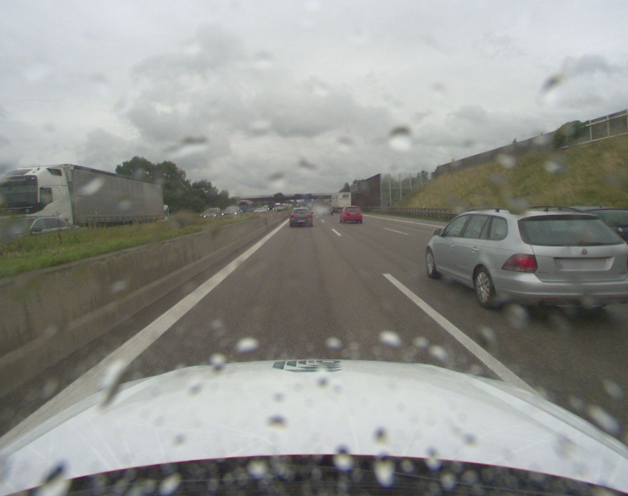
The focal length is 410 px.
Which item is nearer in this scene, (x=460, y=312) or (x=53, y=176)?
(x=460, y=312)

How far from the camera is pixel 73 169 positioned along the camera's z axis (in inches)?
818

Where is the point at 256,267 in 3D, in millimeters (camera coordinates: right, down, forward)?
(-1438, 452, 10379)

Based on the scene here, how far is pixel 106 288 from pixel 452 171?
71.1 m

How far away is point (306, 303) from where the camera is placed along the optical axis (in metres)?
6.57

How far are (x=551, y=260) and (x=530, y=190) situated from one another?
33.2 m

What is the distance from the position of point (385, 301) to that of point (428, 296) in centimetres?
85

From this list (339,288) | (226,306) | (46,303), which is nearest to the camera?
(46,303)

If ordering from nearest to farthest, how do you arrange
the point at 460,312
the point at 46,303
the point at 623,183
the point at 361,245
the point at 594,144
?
the point at 46,303 < the point at 460,312 < the point at 361,245 < the point at 623,183 < the point at 594,144

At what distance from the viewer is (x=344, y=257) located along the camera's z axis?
12.1 metres

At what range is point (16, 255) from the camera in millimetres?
5475

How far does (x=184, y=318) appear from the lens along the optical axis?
19.0 feet

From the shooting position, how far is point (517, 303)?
5242mm

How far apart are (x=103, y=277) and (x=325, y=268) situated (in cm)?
566

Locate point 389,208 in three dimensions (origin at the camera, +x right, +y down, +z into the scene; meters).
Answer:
(11.70, -6.21, 64.89)

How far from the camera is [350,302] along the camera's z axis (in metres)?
6.69

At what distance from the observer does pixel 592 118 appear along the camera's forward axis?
35.5 metres

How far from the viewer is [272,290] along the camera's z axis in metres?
7.60

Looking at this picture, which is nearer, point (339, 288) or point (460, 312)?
point (460, 312)

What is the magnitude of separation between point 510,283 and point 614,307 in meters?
1.30

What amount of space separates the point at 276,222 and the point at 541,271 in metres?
30.2

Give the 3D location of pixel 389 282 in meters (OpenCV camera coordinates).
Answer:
(1.49, 0.64, 8.41)

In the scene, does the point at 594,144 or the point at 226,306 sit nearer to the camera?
the point at 226,306
